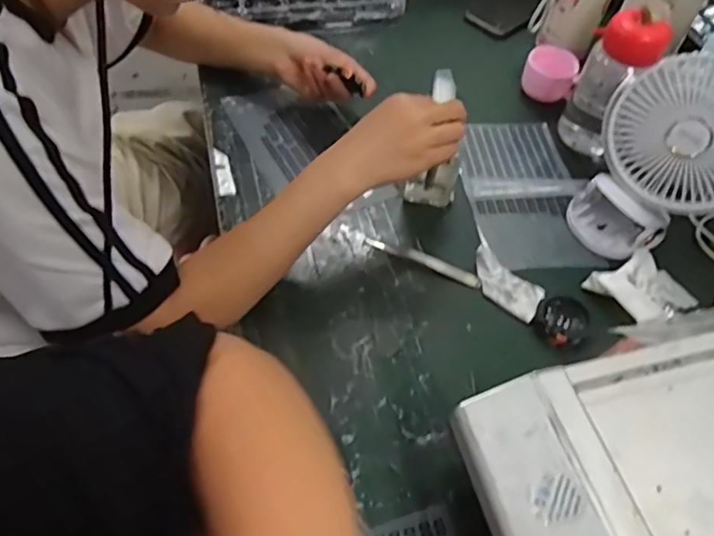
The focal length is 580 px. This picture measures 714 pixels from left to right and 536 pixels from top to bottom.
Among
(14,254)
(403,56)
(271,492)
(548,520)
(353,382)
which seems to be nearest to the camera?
(271,492)

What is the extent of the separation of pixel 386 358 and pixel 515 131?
37.1cm

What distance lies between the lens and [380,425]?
1.629ft

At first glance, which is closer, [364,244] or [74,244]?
[74,244]

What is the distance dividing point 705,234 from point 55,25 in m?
0.707

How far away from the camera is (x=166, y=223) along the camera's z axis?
1033 millimetres

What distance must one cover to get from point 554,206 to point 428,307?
214mm

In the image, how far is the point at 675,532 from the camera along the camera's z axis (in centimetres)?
32.2

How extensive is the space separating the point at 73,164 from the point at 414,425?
1.117 ft

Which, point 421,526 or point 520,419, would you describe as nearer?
point 520,419

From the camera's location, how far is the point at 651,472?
34.1 cm

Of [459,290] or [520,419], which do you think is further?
[459,290]

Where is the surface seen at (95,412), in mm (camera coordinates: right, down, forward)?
(-127, 70, 287)

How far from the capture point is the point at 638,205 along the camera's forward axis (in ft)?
2.033

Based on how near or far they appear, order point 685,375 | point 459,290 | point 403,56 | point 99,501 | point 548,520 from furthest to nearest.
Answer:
point 403,56, point 459,290, point 685,375, point 548,520, point 99,501

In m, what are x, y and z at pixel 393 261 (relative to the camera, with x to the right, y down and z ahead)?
(0.038, -0.008, 0.608)

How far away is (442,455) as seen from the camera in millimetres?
488

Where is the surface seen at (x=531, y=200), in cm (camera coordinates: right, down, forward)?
(20.3, -7.8, 66.5)

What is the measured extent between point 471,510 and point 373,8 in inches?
27.50

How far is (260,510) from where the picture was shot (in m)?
0.261

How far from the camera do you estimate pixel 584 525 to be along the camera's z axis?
1.066 ft

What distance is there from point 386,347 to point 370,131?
0.648ft

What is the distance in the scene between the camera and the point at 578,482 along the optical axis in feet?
1.103
